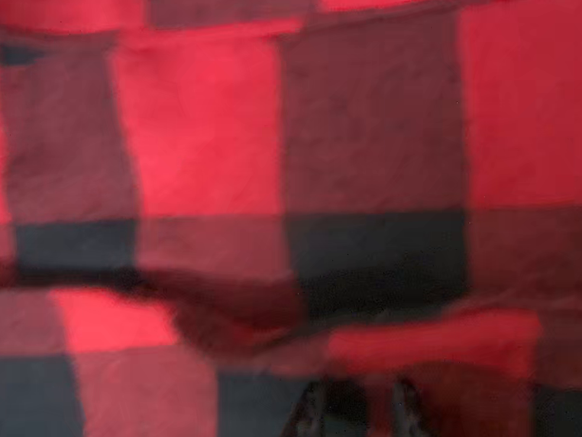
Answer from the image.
Depth estimate for the spot at pixel 236,153, please. Give it in mm. Answer: 96
Depth estimate for the spot at pixel 332,227, please. Give it in mm. Answer: 92
Depth estimate for the spot at pixel 336,48, please. Give it in mm. Answer: 85
Depth estimate for the spot at pixel 428,129, please. Give it in mm. Answer: 82
